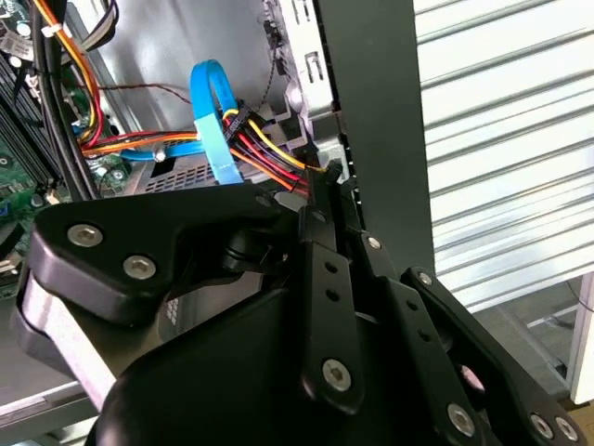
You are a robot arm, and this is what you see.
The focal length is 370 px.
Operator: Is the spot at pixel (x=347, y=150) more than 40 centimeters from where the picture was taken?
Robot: nope
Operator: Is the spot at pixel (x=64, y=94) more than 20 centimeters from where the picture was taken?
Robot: yep
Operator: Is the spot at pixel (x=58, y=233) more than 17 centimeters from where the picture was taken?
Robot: nope
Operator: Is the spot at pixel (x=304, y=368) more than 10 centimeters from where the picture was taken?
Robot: nope
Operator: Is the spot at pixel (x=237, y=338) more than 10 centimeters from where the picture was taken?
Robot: nope
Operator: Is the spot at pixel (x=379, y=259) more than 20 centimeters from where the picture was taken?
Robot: nope
